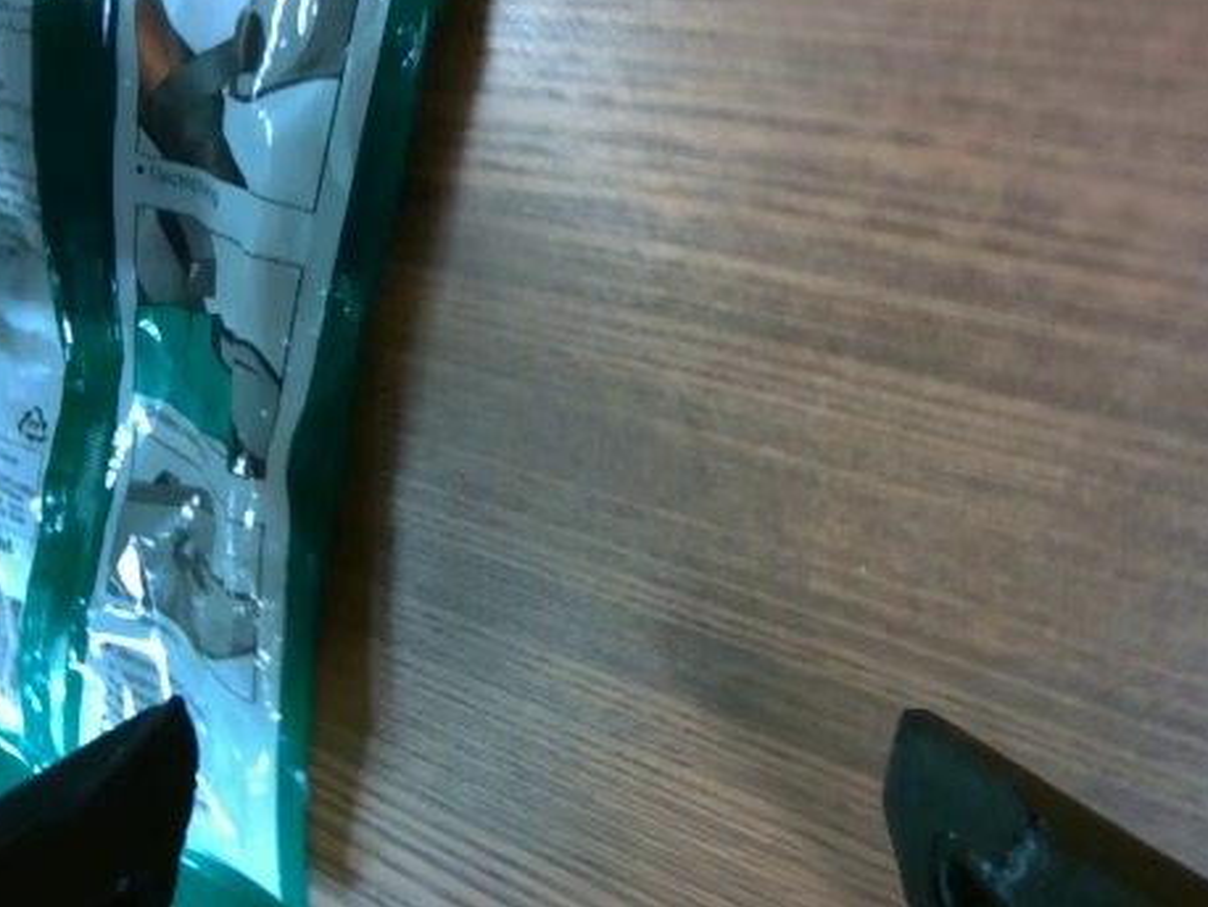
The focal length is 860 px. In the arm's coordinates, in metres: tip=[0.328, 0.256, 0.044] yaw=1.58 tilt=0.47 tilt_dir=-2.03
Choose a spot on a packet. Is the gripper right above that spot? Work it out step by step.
Packet: pixel (154, 96)
Where the gripper would land: (674, 578)
Error right in the picture ≈ -0.098 m
Error up in the picture ≈ 0.081 m
Picture right, in the arm's axes = (cos(yaw), sin(yaw)) = (cos(1.58), sin(1.58)) = (-0.009, 1.000)
Picture up, in the arm's axes = (-sin(yaw), cos(yaw)) = (-1.000, -0.009)
Move = error right × picture right + error up × picture up = -0.098 × (-0.009, 1.000) + 0.081 × (-1.000, -0.009) = (-0.080, -0.099) m
Goal = tip + move = (0.328, 0.256) + (-0.080, -0.099) = (0.248, 0.157) m
Length of the move = √((-0.080)² + (-0.099)²) = 0.127 m
Lined up (within 0.02 m)? 0.127 ≥ 0.02, so no
